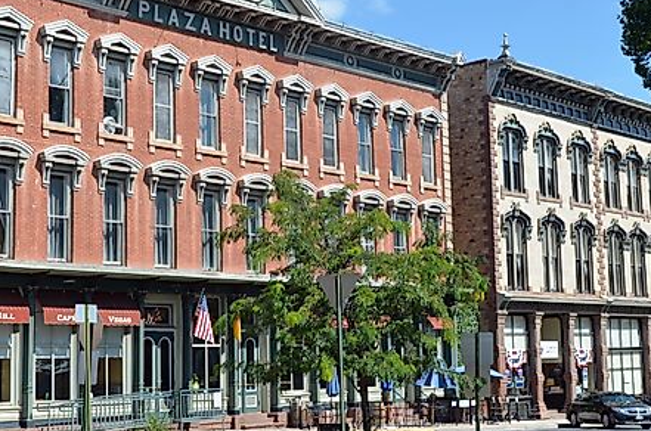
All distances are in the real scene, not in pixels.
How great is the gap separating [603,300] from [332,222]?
3137 cm

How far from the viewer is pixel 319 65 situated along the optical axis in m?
42.0

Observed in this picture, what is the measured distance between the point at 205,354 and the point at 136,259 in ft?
14.1

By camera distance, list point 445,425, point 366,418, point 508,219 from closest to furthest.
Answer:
point 366,418
point 445,425
point 508,219

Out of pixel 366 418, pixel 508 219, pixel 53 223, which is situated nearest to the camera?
pixel 366 418

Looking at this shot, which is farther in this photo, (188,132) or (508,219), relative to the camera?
(508,219)

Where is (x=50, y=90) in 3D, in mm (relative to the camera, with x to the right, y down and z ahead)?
(-7757, -3523, 33520)

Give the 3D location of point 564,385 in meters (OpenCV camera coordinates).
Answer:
(10.19, 7.26, 51.55)

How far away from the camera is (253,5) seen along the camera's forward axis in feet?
127

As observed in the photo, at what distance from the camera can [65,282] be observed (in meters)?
33.2

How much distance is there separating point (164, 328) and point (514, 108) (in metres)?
20.1

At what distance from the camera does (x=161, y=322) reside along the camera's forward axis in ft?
119

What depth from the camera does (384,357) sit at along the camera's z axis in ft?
74.0

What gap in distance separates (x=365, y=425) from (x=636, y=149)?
3658 cm

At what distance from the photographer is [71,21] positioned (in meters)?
34.1

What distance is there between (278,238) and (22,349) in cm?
1122

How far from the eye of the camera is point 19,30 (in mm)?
32710

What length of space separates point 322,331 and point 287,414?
1638cm

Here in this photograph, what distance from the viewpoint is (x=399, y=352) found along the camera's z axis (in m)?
24.3

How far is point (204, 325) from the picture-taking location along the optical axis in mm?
34625

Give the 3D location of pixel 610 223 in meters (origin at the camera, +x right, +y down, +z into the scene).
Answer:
(12.96, 0.36, 54.90)

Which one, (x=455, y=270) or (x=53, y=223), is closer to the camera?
(x=455, y=270)

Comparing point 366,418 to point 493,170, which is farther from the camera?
point 493,170
